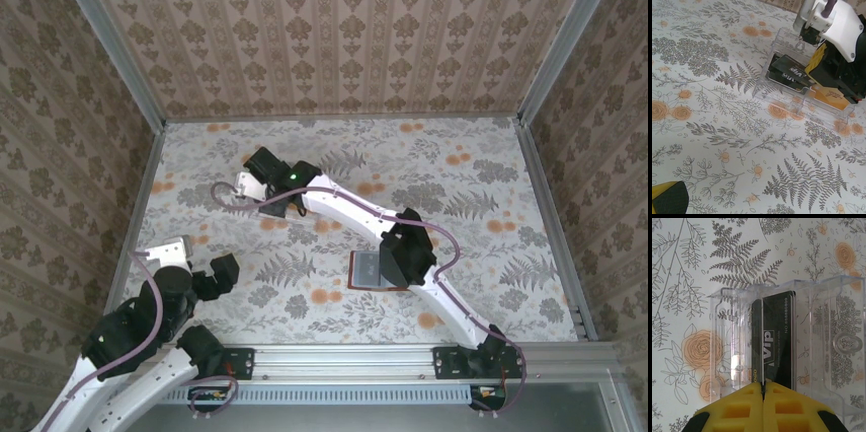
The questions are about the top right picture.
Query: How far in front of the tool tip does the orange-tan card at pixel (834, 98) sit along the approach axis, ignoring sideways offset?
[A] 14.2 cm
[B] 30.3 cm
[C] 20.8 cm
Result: [B]
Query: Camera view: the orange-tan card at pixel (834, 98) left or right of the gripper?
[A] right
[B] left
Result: [A]
